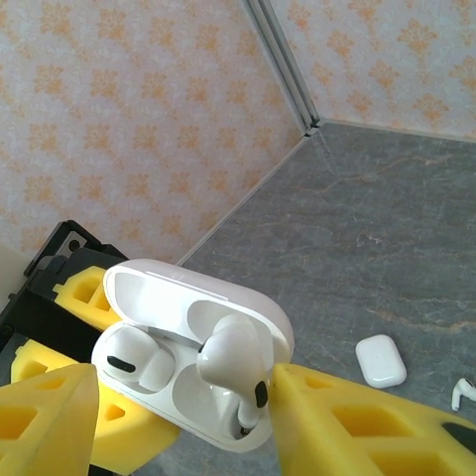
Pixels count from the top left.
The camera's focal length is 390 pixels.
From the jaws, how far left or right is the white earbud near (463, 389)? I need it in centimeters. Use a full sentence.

The lateral move that lines the hand up with the white earbud near (463, 389) is 28.0 cm right.

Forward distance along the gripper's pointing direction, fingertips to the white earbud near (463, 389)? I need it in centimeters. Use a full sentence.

Projected onto the approach axis, the distance from the fingertips to the white earbud near (463, 389) comes to 20.9 cm.

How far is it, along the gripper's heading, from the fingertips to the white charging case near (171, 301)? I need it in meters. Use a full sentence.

For the fingertips to be even with the white charging case near (171, 301), the arm must advance 0.021 m.

